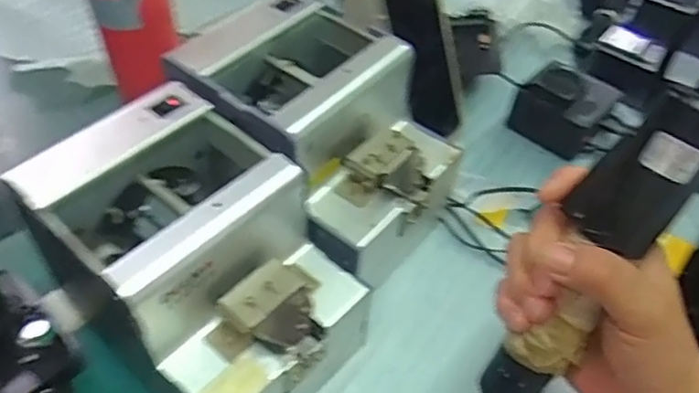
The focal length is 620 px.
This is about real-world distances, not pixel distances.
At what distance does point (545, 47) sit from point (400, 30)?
0.230 meters

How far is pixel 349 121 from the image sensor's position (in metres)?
0.438

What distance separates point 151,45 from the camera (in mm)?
500

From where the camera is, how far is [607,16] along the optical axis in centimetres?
69.4

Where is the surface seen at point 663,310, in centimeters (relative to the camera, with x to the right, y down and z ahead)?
(14.8, 5.4, 29.2)

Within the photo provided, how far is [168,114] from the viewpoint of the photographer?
384 mm

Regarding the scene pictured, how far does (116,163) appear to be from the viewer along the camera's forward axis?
35.8cm

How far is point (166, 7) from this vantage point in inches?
19.55

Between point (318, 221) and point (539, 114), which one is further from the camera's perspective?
point (539, 114)

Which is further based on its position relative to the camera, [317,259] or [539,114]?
[539,114]

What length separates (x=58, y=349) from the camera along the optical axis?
407 mm

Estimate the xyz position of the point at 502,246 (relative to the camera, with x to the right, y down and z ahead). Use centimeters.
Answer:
(12.3, 4.0, 49.7)

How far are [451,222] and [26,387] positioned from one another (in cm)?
33.5

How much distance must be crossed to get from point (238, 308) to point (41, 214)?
118 millimetres

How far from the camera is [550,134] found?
0.576 m

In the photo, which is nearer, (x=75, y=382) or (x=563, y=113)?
(x=75, y=382)

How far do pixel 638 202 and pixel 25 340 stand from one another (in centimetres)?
37.0

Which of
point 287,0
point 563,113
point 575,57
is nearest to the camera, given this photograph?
point 287,0

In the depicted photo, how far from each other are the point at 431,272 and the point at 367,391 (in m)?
0.107

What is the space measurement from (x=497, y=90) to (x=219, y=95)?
1.032ft

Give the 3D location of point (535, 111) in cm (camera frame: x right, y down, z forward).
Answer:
(17.1, -7.8, 57.2)

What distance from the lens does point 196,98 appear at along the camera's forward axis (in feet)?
1.296

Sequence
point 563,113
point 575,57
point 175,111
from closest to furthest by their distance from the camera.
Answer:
point 175,111 < point 563,113 < point 575,57
